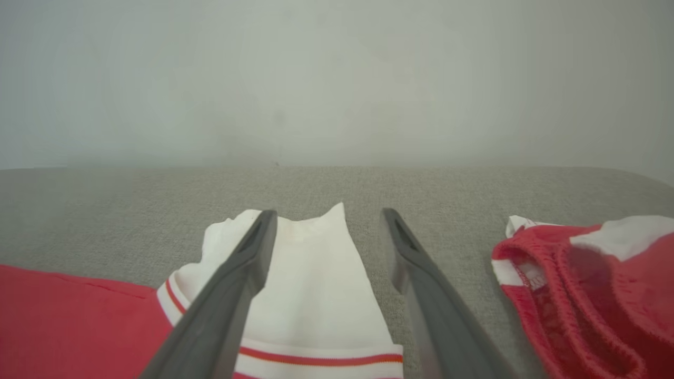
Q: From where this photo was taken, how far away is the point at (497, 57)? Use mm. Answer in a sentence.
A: The depth is 317 mm.
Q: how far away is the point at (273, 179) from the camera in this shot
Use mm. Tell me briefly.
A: Close to 296 mm.
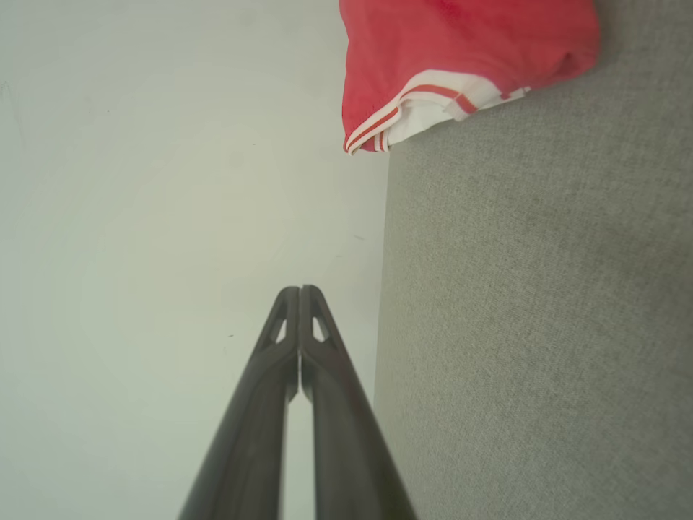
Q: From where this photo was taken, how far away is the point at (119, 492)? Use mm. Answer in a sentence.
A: The depth is 665 mm.
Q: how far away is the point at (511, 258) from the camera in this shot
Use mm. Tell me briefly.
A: Close to 194 mm.
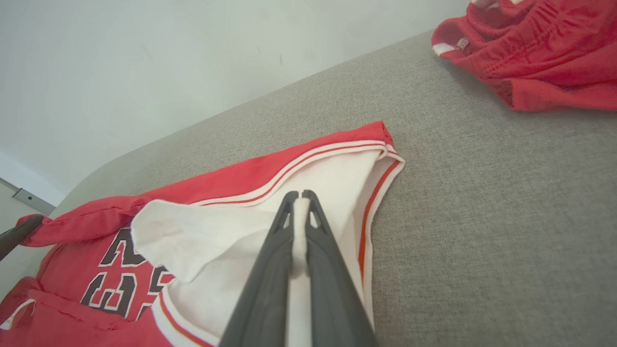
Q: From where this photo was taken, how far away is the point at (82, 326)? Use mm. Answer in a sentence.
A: The depth is 186 mm.
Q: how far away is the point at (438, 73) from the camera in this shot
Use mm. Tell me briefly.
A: Close to 209 mm.
